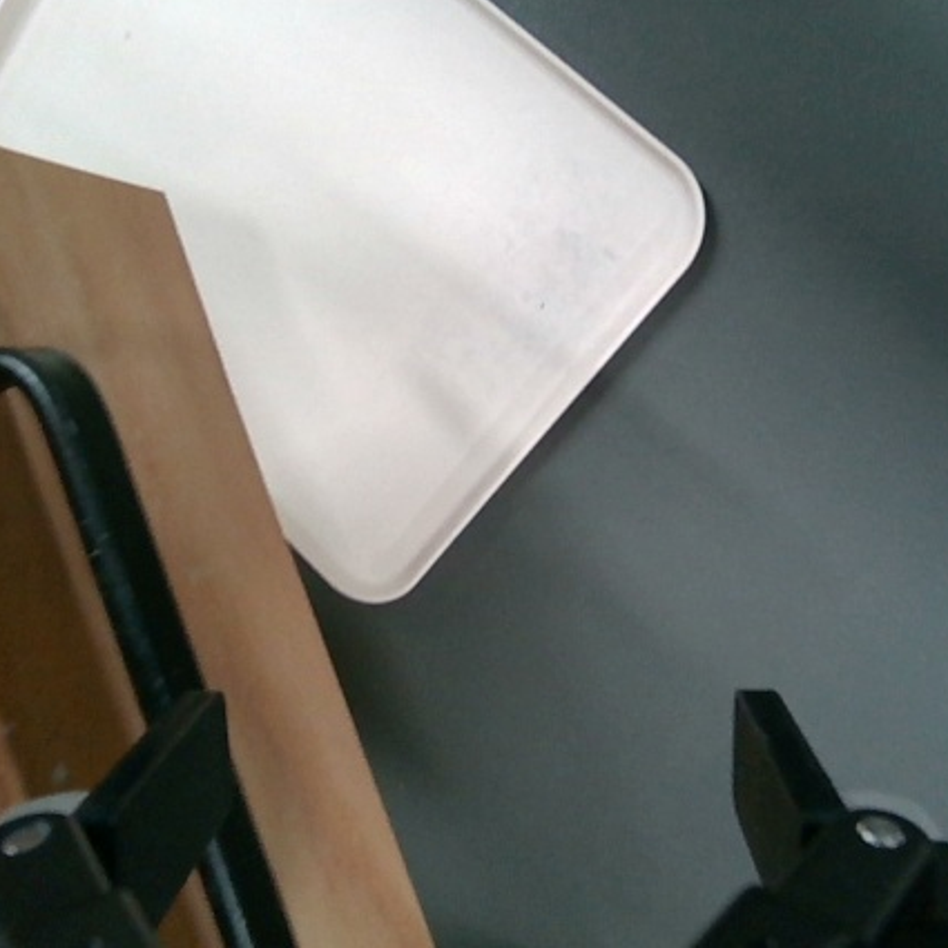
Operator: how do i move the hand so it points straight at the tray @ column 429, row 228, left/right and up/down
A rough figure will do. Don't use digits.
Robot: Four centimetres left, eleven centimetres up
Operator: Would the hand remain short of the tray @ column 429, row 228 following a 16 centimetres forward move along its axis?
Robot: Yes
